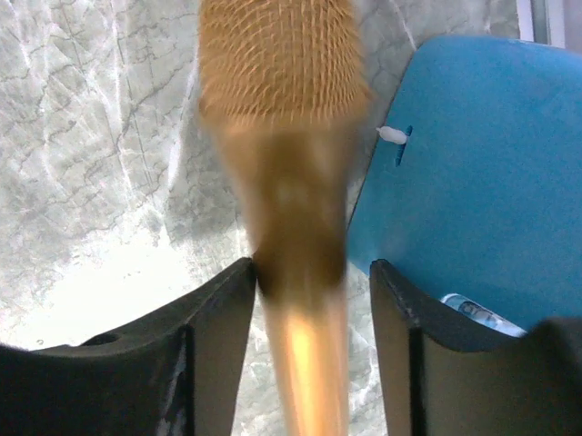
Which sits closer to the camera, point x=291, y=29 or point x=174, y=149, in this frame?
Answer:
Point x=291, y=29 sits closer.
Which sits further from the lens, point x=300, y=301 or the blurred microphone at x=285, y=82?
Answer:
I'd go with point x=300, y=301.
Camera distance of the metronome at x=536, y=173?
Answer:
Looks like 10.3 cm.
